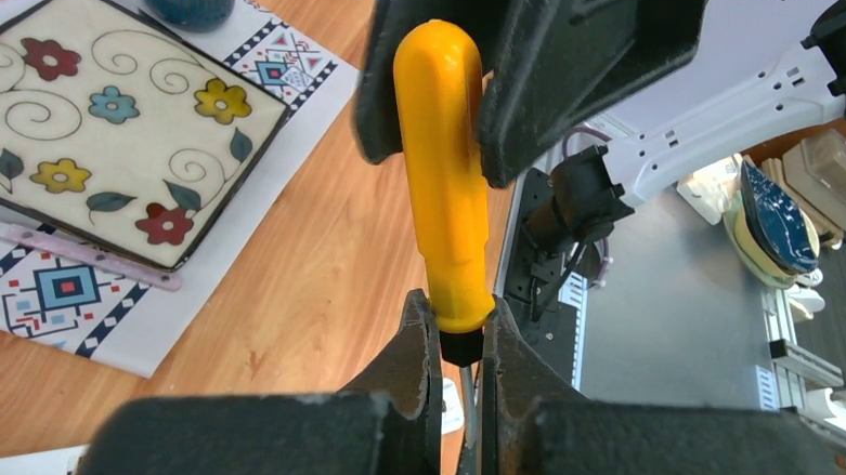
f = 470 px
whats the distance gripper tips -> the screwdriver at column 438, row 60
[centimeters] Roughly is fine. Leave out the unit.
8

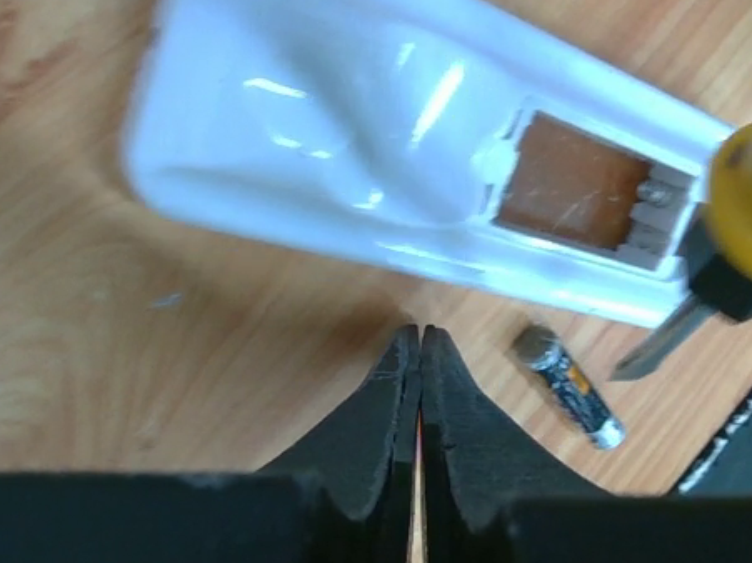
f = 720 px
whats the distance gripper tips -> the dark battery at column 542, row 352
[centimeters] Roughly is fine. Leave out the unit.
3

